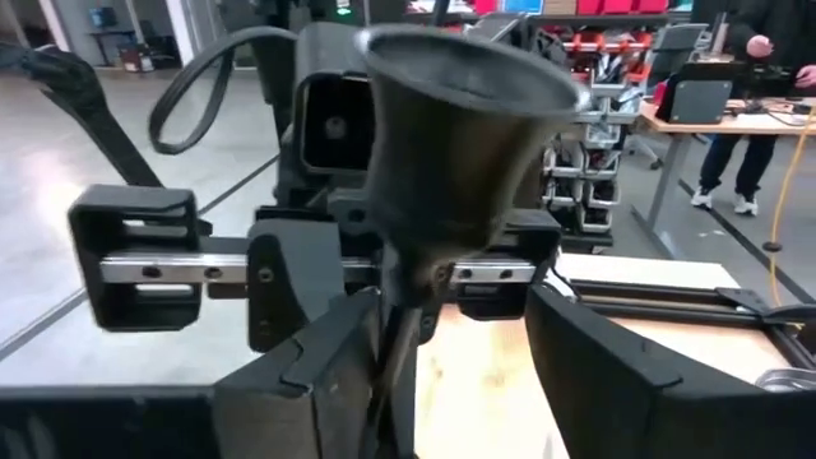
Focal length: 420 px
For this image, determine the depth of the black candle stick holder at (x=454, y=140). (in m) About 0.070 meters.
